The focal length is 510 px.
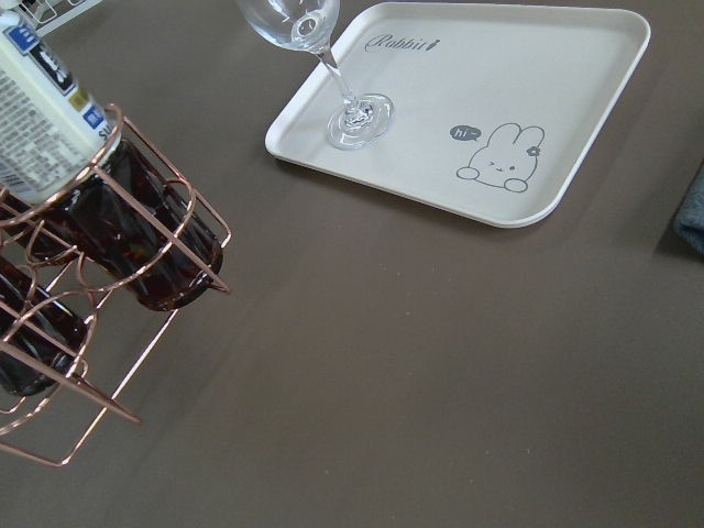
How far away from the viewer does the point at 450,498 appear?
295mm

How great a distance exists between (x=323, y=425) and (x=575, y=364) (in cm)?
16.8

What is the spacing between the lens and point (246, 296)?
44.1 cm

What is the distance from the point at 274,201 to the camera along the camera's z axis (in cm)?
48.8

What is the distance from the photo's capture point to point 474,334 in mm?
339

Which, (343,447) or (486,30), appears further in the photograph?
(486,30)

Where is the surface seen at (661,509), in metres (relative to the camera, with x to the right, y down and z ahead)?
(0.154, 0.124, 0.253)

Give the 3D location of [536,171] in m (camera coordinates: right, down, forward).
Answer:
(0.137, -0.069, 0.382)

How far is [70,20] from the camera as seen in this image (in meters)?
1.019

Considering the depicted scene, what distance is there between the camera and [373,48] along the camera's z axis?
0.543 metres

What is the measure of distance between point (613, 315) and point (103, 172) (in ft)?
0.973

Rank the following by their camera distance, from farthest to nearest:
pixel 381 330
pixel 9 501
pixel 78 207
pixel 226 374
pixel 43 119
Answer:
pixel 9 501 > pixel 226 374 > pixel 381 330 > pixel 78 207 > pixel 43 119

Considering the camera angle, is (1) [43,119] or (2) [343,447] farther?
(2) [343,447]

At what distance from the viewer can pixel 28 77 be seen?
219 mm

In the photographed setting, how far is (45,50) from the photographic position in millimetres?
227

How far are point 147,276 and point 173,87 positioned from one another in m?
0.494

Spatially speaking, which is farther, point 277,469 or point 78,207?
point 277,469

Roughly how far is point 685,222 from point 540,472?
0.167 meters

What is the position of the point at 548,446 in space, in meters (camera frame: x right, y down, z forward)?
(0.110, 0.104, 0.288)

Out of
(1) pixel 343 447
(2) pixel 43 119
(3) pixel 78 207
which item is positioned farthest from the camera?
(1) pixel 343 447

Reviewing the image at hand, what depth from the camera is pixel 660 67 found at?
0.383 m

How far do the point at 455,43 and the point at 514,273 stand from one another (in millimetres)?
262

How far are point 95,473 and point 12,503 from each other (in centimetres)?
9.1
